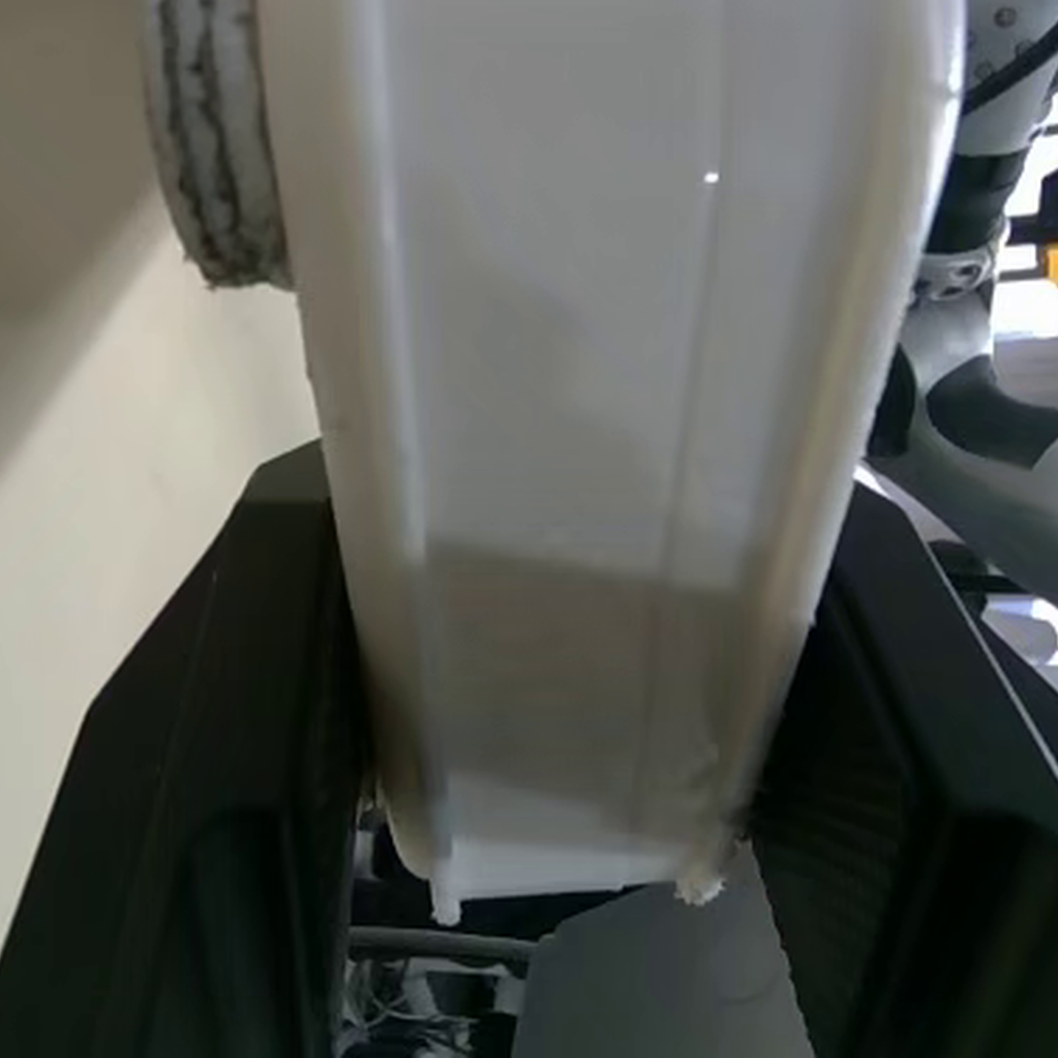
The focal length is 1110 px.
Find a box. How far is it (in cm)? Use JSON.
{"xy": [593, 273], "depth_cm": 5.8}
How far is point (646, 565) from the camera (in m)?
0.06
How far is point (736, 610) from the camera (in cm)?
6.4
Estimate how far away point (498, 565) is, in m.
0.06
